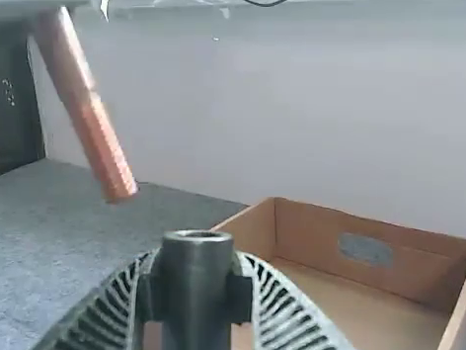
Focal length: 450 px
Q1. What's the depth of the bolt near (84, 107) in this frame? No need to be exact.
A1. approximately 12 centimetres

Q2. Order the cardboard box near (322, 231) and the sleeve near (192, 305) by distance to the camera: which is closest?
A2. the sleeve

